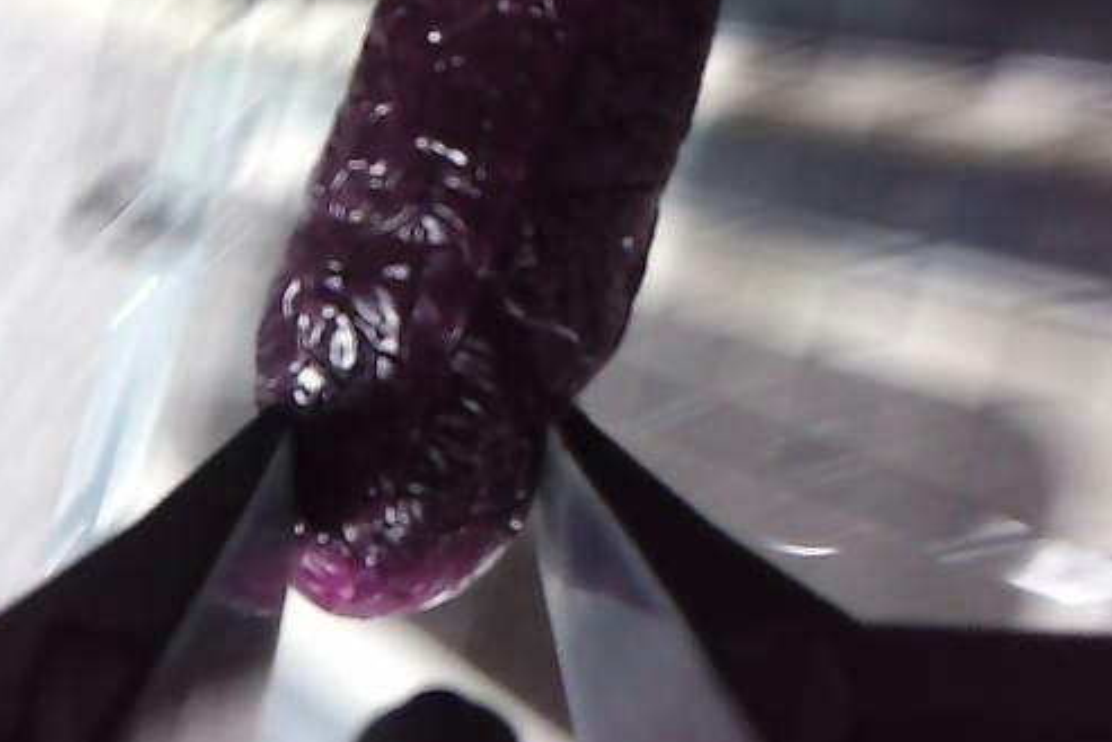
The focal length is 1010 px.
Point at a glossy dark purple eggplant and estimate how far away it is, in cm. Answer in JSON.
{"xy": [454, 292], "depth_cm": 11.1}
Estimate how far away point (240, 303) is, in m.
0.338
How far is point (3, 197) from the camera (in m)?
0.454
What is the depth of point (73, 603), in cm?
8.1
